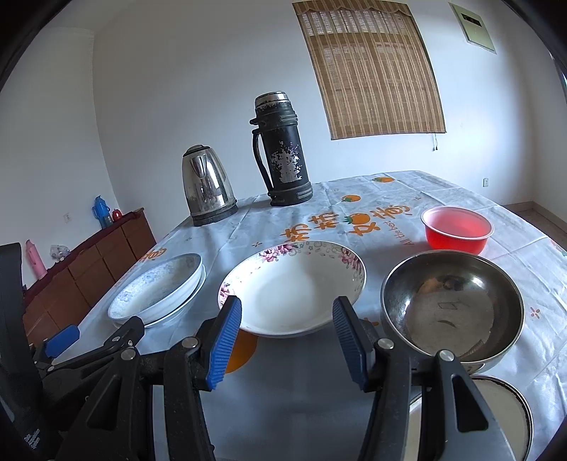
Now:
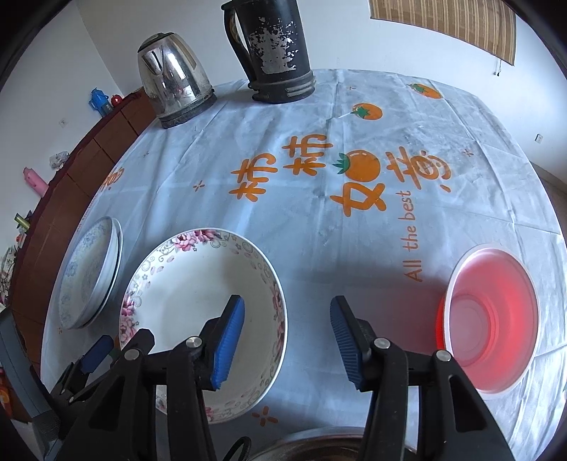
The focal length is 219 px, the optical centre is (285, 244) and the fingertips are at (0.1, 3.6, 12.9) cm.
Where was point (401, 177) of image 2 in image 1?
[382, 217]
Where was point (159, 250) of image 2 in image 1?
[250, 260]
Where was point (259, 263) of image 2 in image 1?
[328, 248]
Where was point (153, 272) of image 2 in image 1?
[243, 275]
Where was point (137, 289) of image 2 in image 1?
[231, 283]
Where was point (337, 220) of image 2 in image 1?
[357, 238]
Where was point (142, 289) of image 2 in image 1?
[235, 284]
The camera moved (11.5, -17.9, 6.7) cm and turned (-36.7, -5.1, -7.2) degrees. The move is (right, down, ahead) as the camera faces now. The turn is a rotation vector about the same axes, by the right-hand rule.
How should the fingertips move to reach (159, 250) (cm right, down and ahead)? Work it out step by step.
Same point in image 1: (250, 260)
Lens distortion: significant, but it mostly cancels in the depth
With the camera's turn undone = (250, 260) rotated by (36.7, 5.1, 7.2) degrees = (274, 101)
Parallax in y = 101 - 250 = -149 px
Pixels from centre = 101 - 244 = -143 px
Depth = (focal length · move down - pixels from centre · move ahead) / parallax = (219 · (-17.9) - (-143) · 6.7) / (-149) = (-3920.1 - (-958.1)) / (-149) = -2962 / (-149) = 19.9 cm
Right of the camera ≈ -13.1 cm
Down from the camera ≈ 0.7 cm
From the fingertips = (right, down, depth) - fingertips = (-13.1, 0.7, 19.9) - (0.1, 3.6, 12.9) = (-13.2, -2.9, 7.0) cm
Would closing now pinch that exact spot? no
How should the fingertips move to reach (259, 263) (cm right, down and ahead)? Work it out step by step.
Same point in image 1: (328, 248)
Lens distortion: small
With the camera's turn undone = (328, 248) rotated by (36.7, 5.1, 7.2) degrees = (371, 94)
Parallax in y = 94 - 263 = -169 px
Pixels from centre = 94 - 244 = -150 px
Depth = (focal length · move down - pixels from centre · move ahead) / parallax = (219 · (-17.9) - (-150) · 6.7) / (-169) = (-3920.1 - (-1005)) / (-169) = -2915.1 / (-169) = 17.2 cm
Right of the camera = (x - centre x) · depth / focal length = (259 - 285) · 17.2 / 219 = -2.0 cm
Down from the camera = (y - centre y) · depth / focal length = (263 - 244) · 17.2 / 219 = 1.5 cm
From the fingertips = (right, down, depth) - fingertips = (-2.0, 1.5, 17.2) - (0.1, 3.6, 12.9) = (-2.1, -2.1, 4.3) cm
Would closing now pinch that exact spot? no
